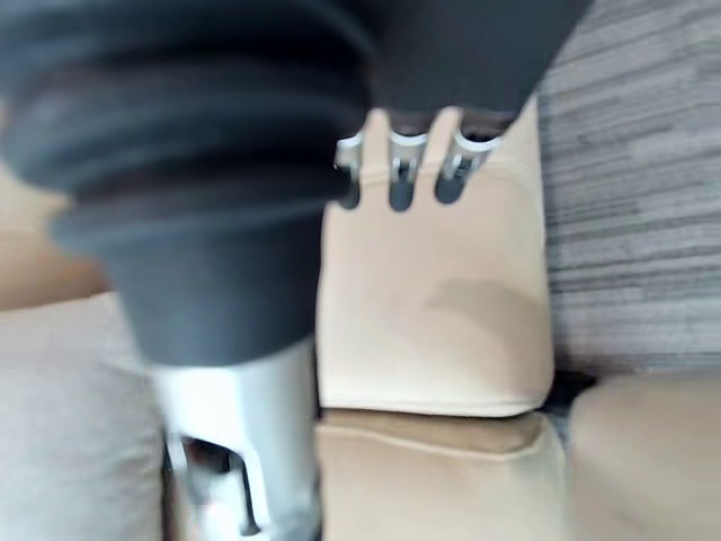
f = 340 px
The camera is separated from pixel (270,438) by 7 cm.
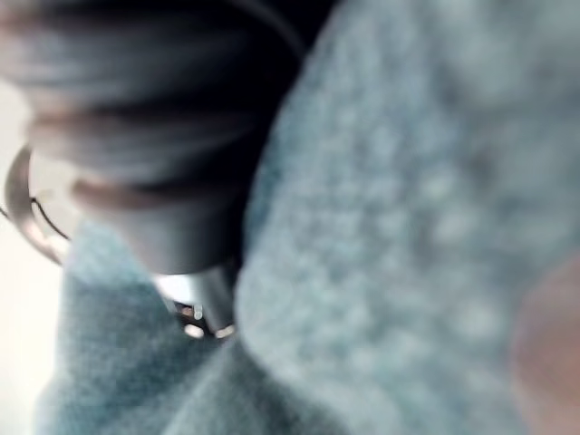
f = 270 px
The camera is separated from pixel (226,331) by 7 cm.
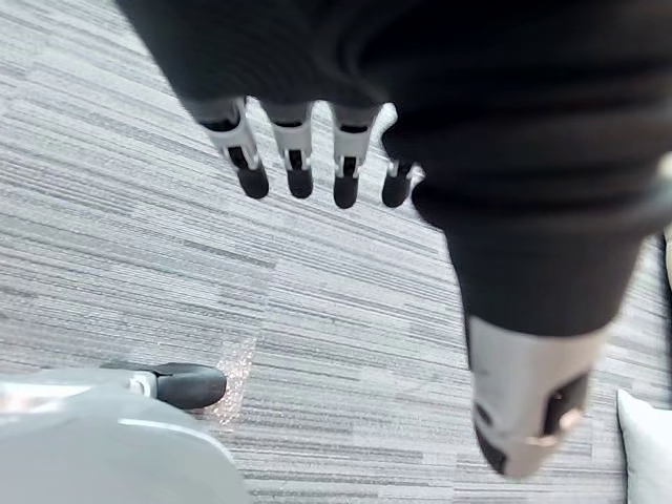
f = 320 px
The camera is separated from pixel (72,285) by 47 cm.
